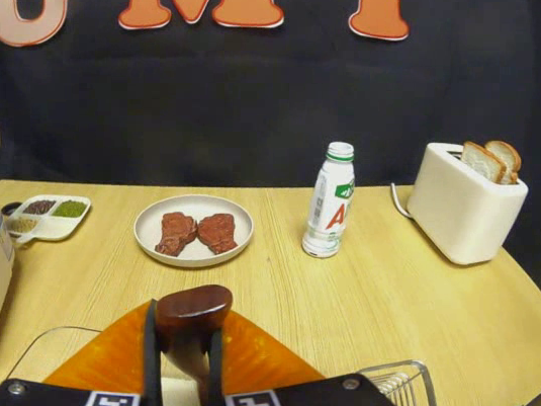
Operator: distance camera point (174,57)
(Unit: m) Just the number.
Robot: 0.632
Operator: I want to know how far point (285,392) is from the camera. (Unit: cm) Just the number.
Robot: 7.8
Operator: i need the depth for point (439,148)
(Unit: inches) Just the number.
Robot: 21.5
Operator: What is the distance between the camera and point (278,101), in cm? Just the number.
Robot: 72.5
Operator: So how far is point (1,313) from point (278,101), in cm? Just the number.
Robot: 72.0
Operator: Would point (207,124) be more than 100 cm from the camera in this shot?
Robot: No.
